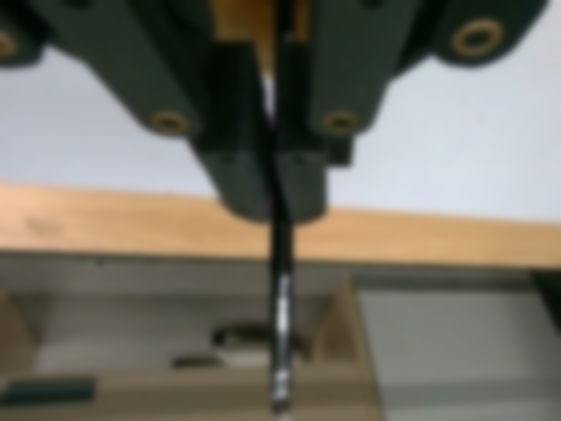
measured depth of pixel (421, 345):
1.38 m
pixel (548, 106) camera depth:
0.25 m
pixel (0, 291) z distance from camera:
1.42 m
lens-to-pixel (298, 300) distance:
1.66 m
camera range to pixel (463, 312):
1.48 m
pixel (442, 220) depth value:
0.36 m
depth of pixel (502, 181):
0.30 m
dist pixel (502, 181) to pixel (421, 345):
1.22 m
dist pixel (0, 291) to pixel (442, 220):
1.50 m
